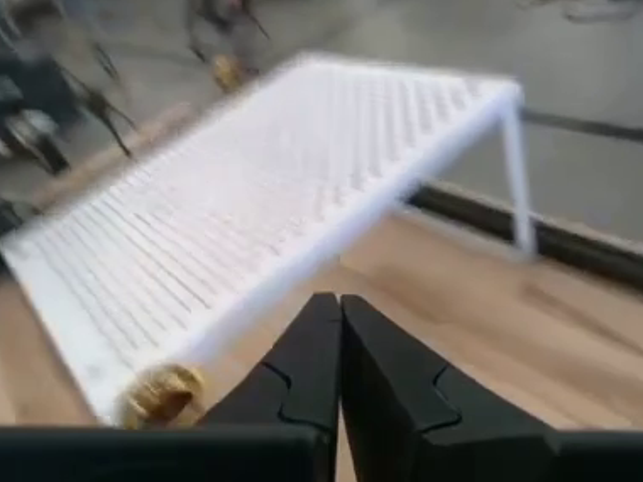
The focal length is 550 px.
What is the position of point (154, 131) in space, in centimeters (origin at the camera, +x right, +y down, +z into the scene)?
(-28.4, -18.7, 91.4)

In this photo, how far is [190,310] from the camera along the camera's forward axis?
11.07 inches

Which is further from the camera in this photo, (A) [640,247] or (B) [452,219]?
(B) [452,219]

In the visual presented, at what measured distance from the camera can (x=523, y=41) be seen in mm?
2773

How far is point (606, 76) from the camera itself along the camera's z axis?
227.2 centimetres

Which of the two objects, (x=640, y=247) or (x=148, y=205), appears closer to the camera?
(x=148, y=205)

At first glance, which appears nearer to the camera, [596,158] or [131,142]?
[131,142]

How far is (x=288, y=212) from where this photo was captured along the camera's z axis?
0.33 meters

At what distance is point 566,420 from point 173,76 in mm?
4177

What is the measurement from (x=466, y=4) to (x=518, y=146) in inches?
135.03

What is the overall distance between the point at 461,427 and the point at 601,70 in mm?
2630

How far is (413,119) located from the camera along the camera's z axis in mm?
369

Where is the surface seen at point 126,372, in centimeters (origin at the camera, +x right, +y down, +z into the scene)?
(-9.4, 6.3, 26.0)

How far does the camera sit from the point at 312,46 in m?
3.70

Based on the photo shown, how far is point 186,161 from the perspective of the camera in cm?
42.5

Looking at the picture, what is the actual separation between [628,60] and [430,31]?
4.024 feet

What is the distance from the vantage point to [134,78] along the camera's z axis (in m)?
4.20

